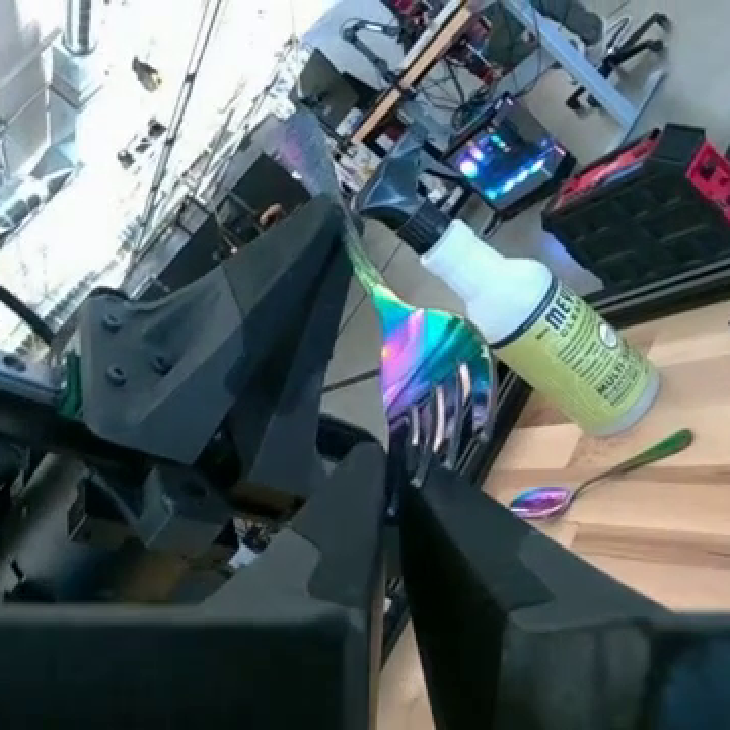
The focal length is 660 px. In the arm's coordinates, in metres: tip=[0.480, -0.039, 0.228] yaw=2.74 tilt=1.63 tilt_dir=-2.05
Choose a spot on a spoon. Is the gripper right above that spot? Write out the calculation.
Spoon: pixel (544, 503)
Going straight down, the gripper lands: right of the picture
Error right in the picture ≈ -0.051 m
Error up in the picture ≈ 0.326 m
Picture right, in the arm's axes = (cos(yaw), sin(yaw)) = (cos(2.74), sin(2.74)) = (-0.920, 0.391)
Picture up, in the arm's axes = (-sin(yaw), cos(yaw)) = (-0.391, -0.920)
Move = error right × picture right + error up × picture up = -0.051 × (-0.920, 0.391) + 0.326 × (-0.391, -0.920) = (-0.081, -0.320) m
Target = tip + move = (0.480, -0.039) + (-0.081, -0.320) = (0.399, -0.359) m
Length of the move = √((-0.081)² + (-0.320)²) = 0.330 m
Lined up (within 0.02 m)? 0.330 ≥ 0.02, so no
